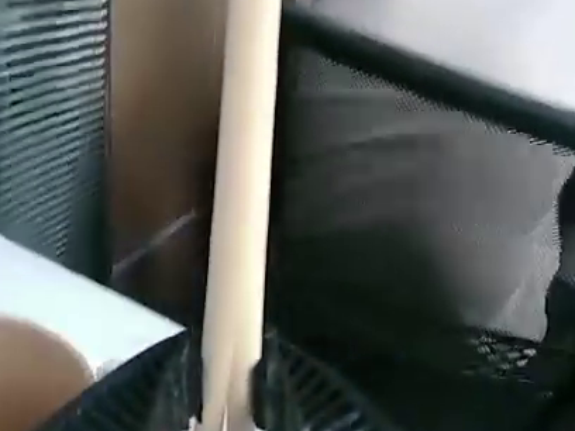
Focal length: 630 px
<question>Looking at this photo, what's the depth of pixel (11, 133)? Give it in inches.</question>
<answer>approx. 38.3 inches</answer>
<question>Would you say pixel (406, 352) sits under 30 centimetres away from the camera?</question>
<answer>no</answer>
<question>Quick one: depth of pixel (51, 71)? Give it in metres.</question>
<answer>approx. 0.996 metres</answer>
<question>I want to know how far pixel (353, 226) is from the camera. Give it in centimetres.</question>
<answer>approx. 73.7 centimetres</answer>
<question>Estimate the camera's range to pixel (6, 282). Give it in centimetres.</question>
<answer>approx. 46.3 centimetres</answer>
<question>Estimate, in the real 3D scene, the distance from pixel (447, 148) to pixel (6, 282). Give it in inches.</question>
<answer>approx. 16.9 inches</answer>
